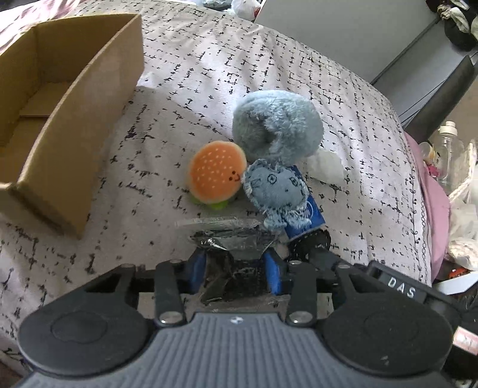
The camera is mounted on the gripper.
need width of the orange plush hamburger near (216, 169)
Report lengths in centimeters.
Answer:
Approx. 4.4 cm.
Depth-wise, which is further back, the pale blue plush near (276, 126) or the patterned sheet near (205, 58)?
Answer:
The patterned sheet.
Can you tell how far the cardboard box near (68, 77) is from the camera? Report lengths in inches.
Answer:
Approx. 7.2 in.
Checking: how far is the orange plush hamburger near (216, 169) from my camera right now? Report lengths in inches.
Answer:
Approx. 6.9 in.
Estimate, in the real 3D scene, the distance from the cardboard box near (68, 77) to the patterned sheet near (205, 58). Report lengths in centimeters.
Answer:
Approx. 19.7 cm.
